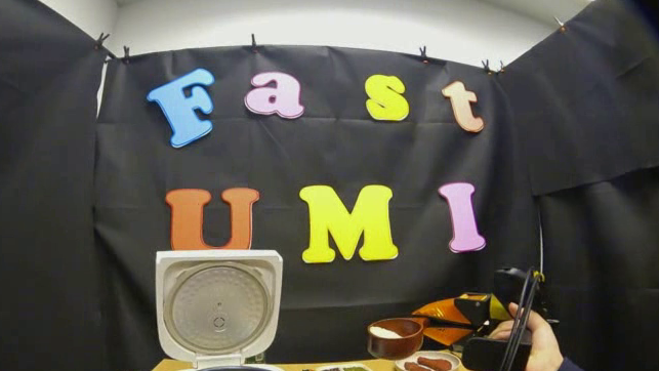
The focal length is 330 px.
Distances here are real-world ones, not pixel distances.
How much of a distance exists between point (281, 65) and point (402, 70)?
529mm

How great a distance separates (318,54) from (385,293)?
1.10 m

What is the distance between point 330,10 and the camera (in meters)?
1.81

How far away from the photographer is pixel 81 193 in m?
0.86

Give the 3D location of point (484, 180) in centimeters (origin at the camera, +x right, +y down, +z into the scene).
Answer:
(64.8, -4.6, 124.9)

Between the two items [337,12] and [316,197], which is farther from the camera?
[337,12]

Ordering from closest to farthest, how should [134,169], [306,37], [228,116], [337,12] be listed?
[134,169] < [228,116] < [306,37] < [337,12]

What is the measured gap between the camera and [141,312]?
34.99 inches

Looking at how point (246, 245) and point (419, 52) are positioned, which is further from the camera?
point (419, 52)

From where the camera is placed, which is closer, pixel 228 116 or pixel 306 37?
pixel 228 116

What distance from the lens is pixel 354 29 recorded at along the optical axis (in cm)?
153.7

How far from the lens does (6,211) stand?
539 mm

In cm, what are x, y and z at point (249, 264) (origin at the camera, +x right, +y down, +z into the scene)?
(-14.6, 16.8, 57.9)

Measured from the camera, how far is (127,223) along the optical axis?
955mm

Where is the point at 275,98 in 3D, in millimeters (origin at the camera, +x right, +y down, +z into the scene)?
(-192, -387, 1231)

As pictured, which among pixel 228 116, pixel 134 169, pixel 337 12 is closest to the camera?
pixel 134 169

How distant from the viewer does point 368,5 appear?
1793 mm

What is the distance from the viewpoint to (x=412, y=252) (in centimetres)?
116.8

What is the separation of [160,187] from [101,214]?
0.24 metres

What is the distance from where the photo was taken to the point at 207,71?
121.7cm

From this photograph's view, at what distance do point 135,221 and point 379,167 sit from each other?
2.993 feet

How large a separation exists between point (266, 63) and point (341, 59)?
1.032 ft

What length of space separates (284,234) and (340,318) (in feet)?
1.28
